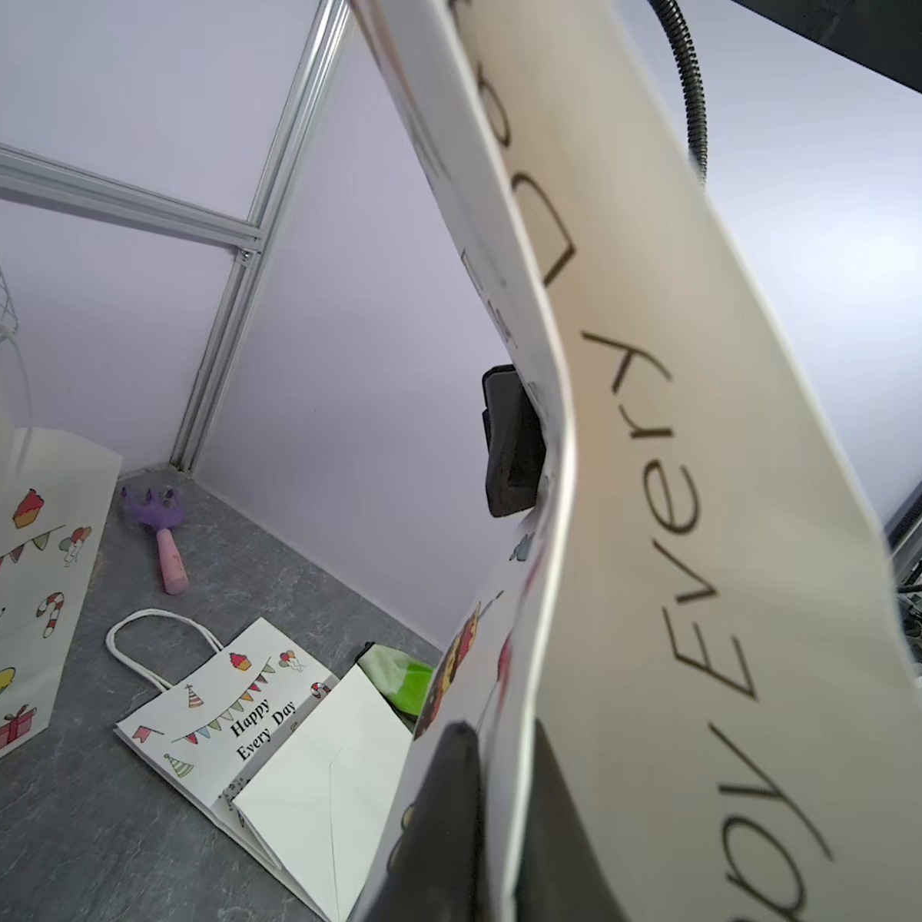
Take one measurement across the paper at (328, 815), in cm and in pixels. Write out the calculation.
True size ≈ 19.4 cm
Endpoints: (284, 866), (405, 729)
Apparent size = √((405 − 284)² + (866 − 729)²) = 183 px
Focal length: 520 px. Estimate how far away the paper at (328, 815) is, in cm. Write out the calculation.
Distance from the camera = focal length × true size / apparent size = 520 × 19.4 / 183 = 55.1 cm
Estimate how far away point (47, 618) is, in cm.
40.2
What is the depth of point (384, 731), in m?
0.626
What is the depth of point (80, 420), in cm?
70.1
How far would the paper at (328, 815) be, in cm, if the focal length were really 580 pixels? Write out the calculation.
Distance from the camera = focal length × true size / apparent size = 580 × 19.4 / 183 = 61.5 cm
